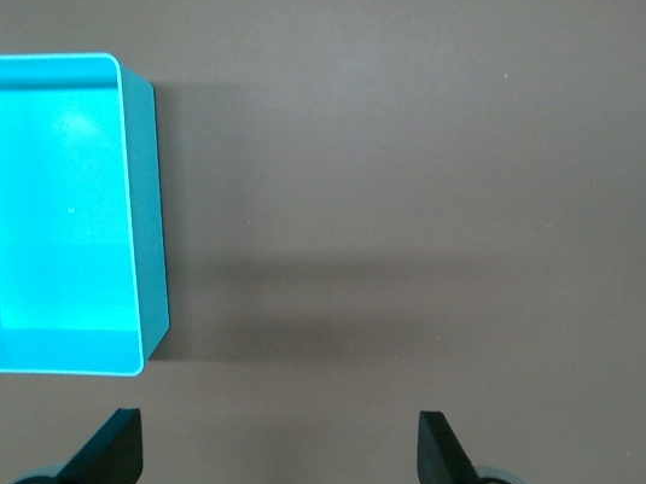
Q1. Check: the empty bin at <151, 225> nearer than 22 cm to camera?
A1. No

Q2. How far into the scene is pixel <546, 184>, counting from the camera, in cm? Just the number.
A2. 52.8

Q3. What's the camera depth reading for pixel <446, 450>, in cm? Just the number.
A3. 12.3

